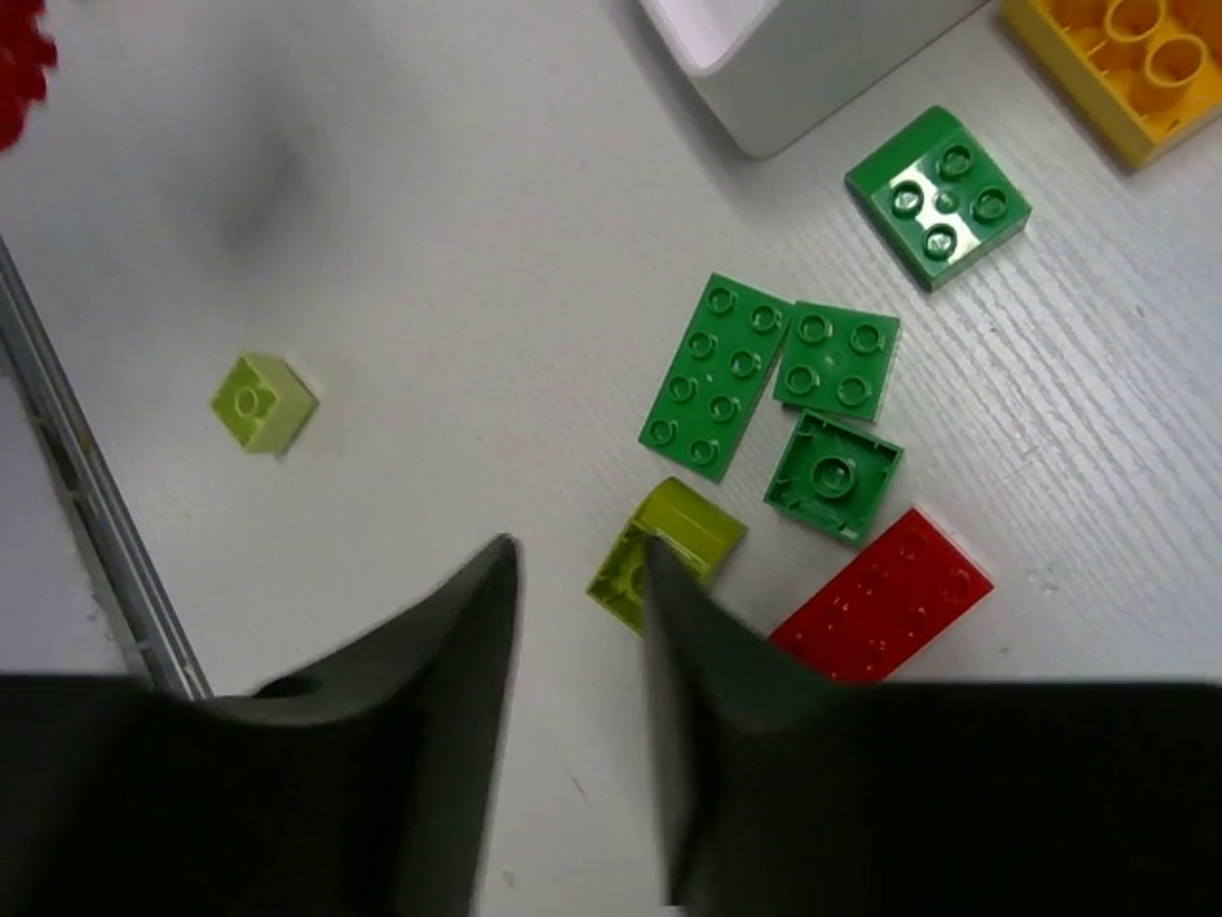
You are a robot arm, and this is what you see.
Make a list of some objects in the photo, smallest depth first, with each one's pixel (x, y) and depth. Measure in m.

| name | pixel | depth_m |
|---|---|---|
| yellow toy block | [1148, 73] | 0.192 |
| white plastic container | [770, 71] | 0.198 |
| green toy block | [932, 191] | 0.216 |
| red toy block | [911, 581] | 0.220 |
| green toy block | [833, 360] | 0.226 |
| green toy block | [831, 476] | 0.233 |
| green toy block | [699, 532] | 0.246 |
| green toy block | [718, 375] | 0.251 |
| green toy block | [264, 405] | 0.321 |

